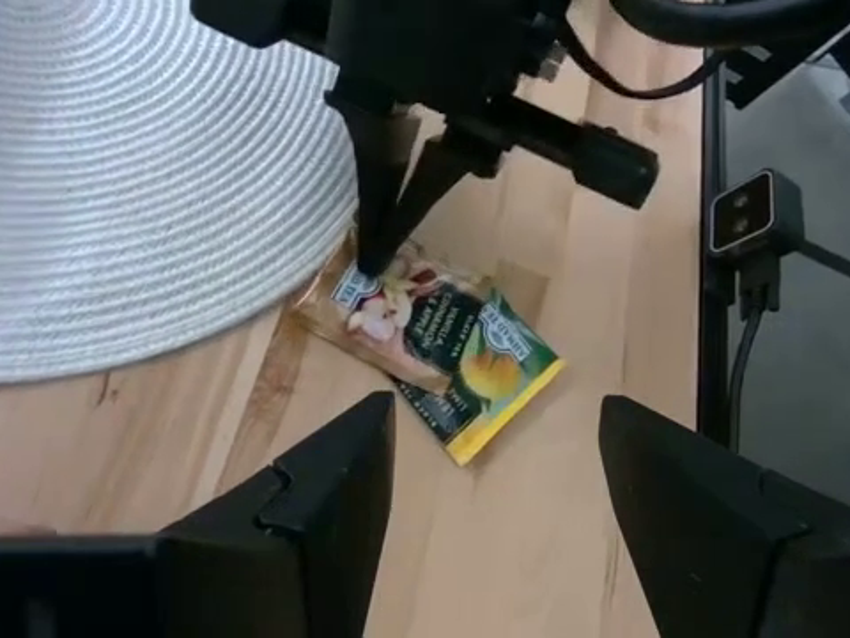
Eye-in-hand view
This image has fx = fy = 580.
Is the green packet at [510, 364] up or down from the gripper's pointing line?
down
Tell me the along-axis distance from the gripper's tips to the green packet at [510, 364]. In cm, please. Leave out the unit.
15.9
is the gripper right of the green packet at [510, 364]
Nope.
